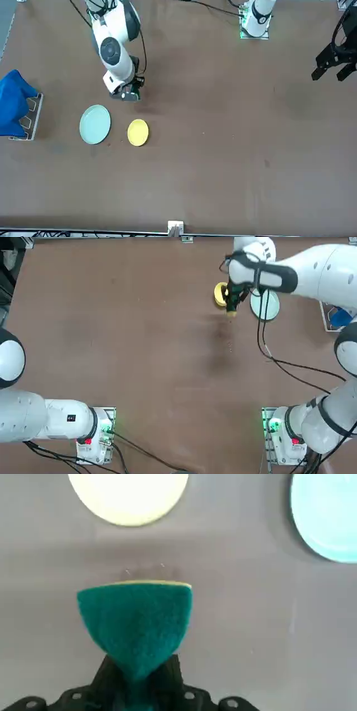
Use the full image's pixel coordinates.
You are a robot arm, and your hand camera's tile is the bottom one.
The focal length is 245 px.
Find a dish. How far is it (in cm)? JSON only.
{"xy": [127, 478], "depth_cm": 27.2}
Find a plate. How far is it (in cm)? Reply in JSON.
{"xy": [328, 499], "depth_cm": 28.8}
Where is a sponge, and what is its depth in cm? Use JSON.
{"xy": [135, 619], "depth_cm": 11.9}
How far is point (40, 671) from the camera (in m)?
0.366
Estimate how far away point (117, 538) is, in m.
0.302
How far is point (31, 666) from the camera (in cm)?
36.2
